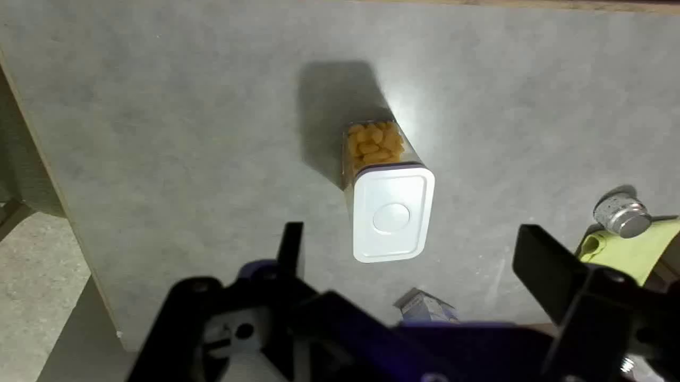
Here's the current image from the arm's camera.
which one is more distant the spot at (x=228, y=341) or the spot at (x=225, y=248)
Answer: The spot at (x=225, y=248), I'd say.
What distance separates the spot at (x=236, y=236) from the camera?
Answer: It's roughly 73.7 cm from the lens.
Guess how far the spot at (x=543, y=86) is from the lens.
Answer: 62.3 cm.
